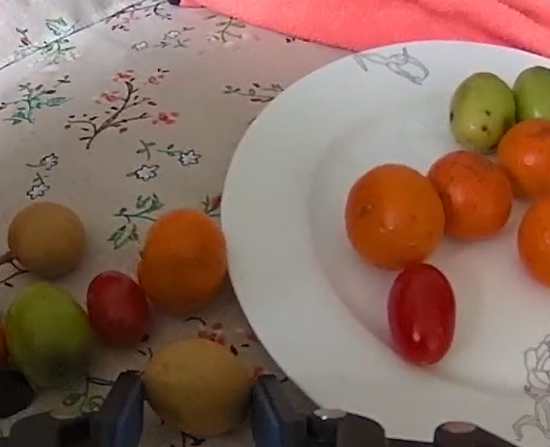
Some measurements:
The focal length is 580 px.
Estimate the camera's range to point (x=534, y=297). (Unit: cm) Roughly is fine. 19 centimeters.
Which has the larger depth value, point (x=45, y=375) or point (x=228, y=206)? Point (x=228, y=206).
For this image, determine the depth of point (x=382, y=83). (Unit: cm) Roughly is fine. 25 centimeters.
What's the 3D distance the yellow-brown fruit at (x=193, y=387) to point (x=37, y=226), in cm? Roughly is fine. 9 centimeters.
